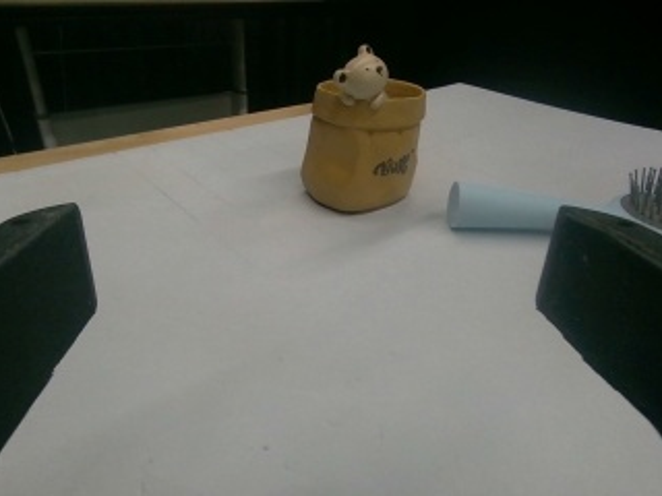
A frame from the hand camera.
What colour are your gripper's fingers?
My gripper's fingers are black.
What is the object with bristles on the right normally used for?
Brushing hair.
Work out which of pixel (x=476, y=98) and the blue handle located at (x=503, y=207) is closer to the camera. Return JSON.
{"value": "blue handle located at (x=503, y=207)"}
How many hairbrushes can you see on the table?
I can see one hairbrush.
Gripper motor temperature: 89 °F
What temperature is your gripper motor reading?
My gripper motor is reading 89 °F.
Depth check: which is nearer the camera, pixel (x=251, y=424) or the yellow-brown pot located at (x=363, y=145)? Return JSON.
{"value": "pixel (x=251, y=424)"}
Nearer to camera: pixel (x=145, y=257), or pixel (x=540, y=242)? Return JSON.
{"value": "pixel (x=145, y=257)"}
